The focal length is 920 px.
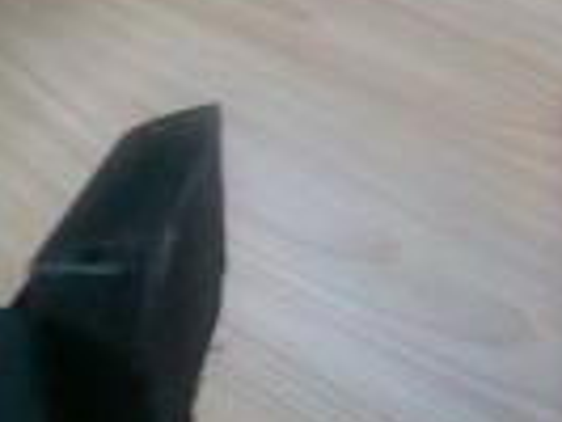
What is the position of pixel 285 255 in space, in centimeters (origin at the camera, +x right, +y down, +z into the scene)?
(0.2, 1.2, 25.5)

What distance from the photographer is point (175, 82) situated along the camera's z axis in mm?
298

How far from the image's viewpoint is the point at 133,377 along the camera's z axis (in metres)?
0.073

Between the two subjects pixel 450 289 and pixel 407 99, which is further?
pixel 407 99

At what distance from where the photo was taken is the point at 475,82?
0.906ft

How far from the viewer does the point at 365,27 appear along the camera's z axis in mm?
297

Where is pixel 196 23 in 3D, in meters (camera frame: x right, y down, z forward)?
(-0.028, -0.064, 0.311)

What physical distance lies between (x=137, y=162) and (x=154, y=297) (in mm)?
20

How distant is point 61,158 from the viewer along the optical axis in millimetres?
288

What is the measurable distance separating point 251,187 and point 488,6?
9.9 centimetres

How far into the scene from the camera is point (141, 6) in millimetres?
321

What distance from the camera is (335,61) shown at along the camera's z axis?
0.954ft

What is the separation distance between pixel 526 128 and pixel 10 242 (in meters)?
0.153

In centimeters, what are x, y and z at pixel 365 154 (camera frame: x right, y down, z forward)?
(2.5, -1.7, 26.9)

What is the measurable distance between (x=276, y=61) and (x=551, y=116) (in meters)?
0.089

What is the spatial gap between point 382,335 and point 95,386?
6.63 inches

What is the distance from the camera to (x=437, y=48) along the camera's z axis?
28.6 centimetres

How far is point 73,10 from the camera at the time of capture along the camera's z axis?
1.067ft

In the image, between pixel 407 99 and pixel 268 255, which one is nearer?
pixel 268 255
